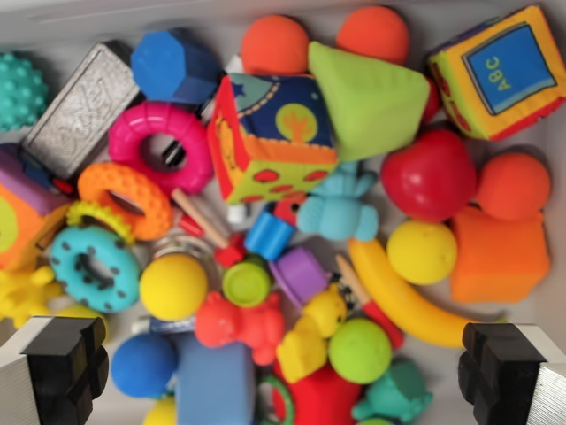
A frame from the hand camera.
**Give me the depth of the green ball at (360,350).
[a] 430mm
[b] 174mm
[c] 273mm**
[a] 430mm

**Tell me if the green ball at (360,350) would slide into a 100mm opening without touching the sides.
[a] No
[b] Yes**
[b] Yes

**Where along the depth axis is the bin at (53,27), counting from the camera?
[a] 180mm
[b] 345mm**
[b] 345mm

